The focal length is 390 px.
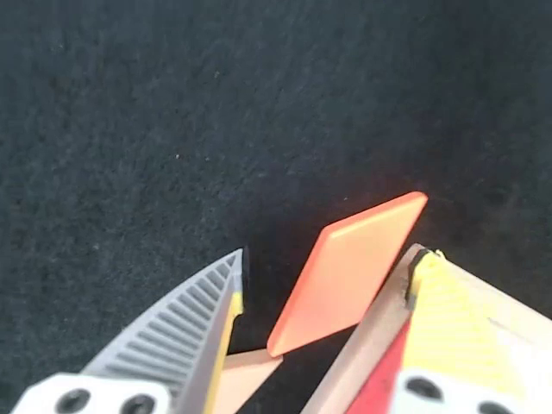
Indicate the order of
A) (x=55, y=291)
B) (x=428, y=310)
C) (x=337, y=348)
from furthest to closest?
(x=337, y=348)
(x=55, y=291)
(x=428, y=310)

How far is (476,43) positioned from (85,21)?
0.113 meters

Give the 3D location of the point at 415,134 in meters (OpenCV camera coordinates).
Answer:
(0.047, -0.021, 0.124)

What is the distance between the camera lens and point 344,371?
13.8 cm

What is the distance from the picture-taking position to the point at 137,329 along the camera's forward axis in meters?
0.091

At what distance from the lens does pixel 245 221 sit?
123mm

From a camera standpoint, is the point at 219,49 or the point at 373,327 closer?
the point at 219,49

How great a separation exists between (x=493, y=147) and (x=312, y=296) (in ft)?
0.252

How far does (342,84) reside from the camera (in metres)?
0.118

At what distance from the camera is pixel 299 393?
0.465 ft

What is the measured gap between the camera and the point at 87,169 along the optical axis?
0.371 feet

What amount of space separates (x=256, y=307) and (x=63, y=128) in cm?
8.0

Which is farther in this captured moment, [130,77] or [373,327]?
[373,327]

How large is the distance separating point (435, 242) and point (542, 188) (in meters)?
0.041

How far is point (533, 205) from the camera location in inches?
5.37

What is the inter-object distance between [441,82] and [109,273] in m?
0.118

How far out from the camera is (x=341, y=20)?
0.113 meters

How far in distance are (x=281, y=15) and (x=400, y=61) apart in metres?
0.038

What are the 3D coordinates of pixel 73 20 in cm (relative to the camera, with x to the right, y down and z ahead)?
(-5.1, -4.8, 10.4)

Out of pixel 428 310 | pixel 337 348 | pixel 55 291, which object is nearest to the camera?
pixel 428 310

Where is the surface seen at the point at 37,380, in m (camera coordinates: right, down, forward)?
(-0.074, 0.057, 0.126)

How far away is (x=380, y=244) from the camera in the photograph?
128 millimetres

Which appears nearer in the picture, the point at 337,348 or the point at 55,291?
the point at 55,291
